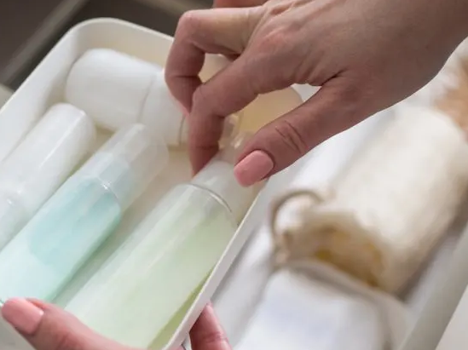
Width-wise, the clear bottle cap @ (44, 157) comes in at 0.026 metres.
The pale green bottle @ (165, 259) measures 0.035 metres across.
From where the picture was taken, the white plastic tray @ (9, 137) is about 0.598 metres away.
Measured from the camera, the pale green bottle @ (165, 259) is 0.560 metres away.
